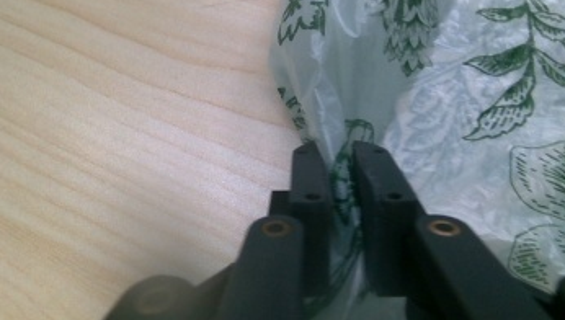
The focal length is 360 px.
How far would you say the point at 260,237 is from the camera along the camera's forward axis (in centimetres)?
6.7

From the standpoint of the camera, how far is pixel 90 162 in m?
0.126

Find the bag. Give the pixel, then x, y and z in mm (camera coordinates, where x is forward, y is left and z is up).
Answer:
(484, 77), at (102, -61, 25)

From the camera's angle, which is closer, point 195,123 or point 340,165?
point 340,165

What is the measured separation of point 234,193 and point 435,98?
0.069 m

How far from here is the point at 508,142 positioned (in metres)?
0.092

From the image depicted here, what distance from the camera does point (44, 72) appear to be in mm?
142

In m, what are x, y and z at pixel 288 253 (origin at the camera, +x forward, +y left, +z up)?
(0.063, -0.001, -0.016)

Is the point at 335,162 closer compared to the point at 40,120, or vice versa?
the point at 335,162

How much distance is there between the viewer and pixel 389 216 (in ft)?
0.236

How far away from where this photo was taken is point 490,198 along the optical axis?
0.088 meters

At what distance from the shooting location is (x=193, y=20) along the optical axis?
14.5 cm

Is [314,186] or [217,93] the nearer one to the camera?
[314,186]

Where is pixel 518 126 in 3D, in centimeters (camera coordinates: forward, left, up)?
(9.3, -6.5, 0.9)

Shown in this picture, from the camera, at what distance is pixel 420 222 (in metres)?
0.069

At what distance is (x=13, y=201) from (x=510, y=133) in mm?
156

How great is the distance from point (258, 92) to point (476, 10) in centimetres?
8.1

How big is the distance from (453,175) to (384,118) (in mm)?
24
